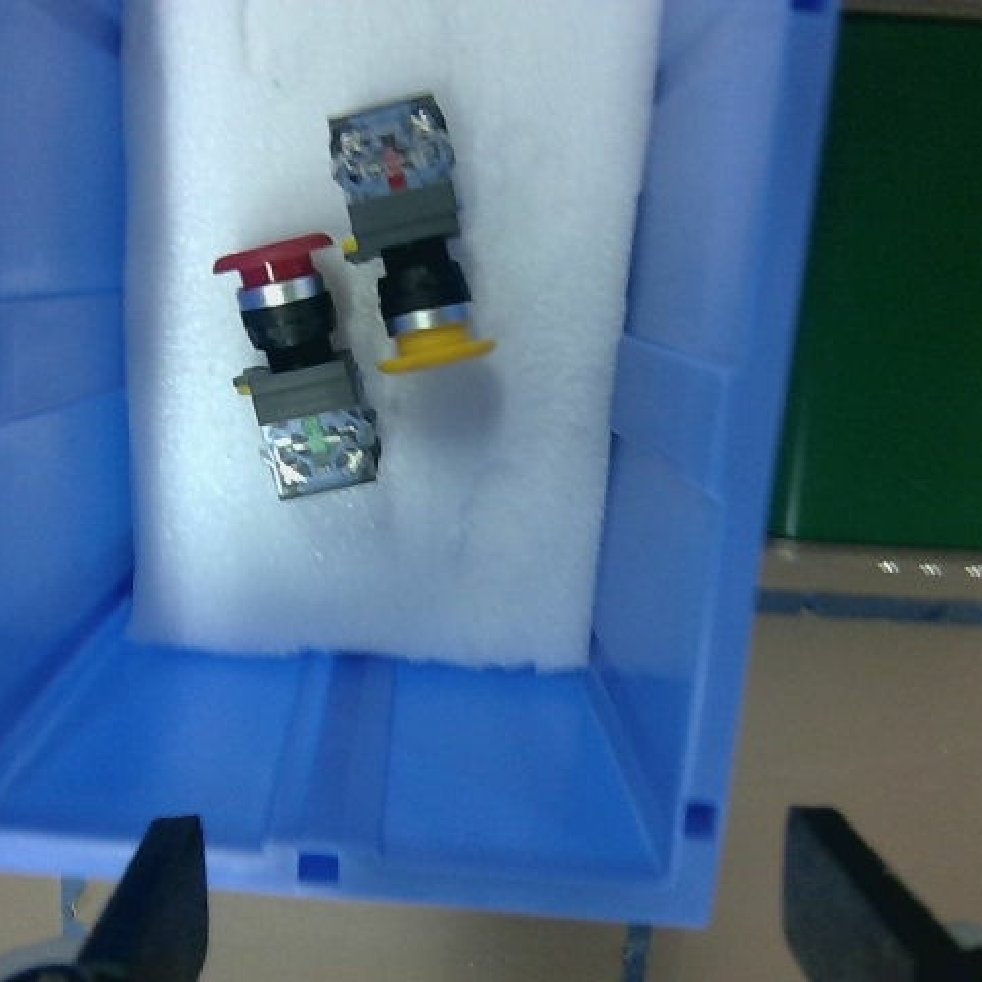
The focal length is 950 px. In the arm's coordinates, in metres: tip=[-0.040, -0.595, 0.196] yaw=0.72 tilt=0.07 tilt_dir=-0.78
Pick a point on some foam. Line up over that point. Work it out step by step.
Foam: at (459, 557)
Spot straight below the gripper: (448, 569)
Offset right in the image ≈ 0.004 m
Offset up in the image ≈ 0.005 m
Image right, in the arm's axes = (cos(yaw), sin(yaw)) = (cos(0.72), sin(0.72)) = (0.752, 0.659)
Image up, in the arm's axes = (-sin(yaw), cos(yaw)) = (-0.659, 0.752)
Move = offset right × image right + offset up × image up = 0.004 × (0.752, 0.659) + 0.005 × (-0.659, 0.752) = (0.000, 0.006) m
New position = tip + move = (-0.040, -0.595) + (0.000, 0.006) = (-0.040, -0.589) m
Length of the move = √(0.000² + 0.006²) = 0.006 m
Lined up before moving (within 0.02 m)? 0.006 < 0.02, so yes
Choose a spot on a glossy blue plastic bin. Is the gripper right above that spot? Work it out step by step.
Glossy blue plastic bin: at (340, 776)
Spot straight below the gripper: (448, 569)
Offset right in the image ≈ -0.034 m
Offset up in the image ≈ -0.043 m
Image right, in the arm's axes = (cos(yaw), sin(yaw)) = (cos(0.72), sin(0.72)) = (0.752, 0.659)
Image up, in the arm's axes = (-sin(yaw), cos(yaw)) = (-0.659, 0.752)
Move = offset right × image right + offset up × image up = -0.034 × (0.752, 0.659) + (-0.043) × (-0.659, 0.752) = (0.003, -0.055) m
New position = tip + move = (-0.040, -0.595) + (0.003, -0.055) = (-0.037, -0.650) m
Length of the move = √(0.003² + (-0.055)²) = 0.055 m
Lined up (within 0.02 m)? 0.055 ≥ 0.02, so no
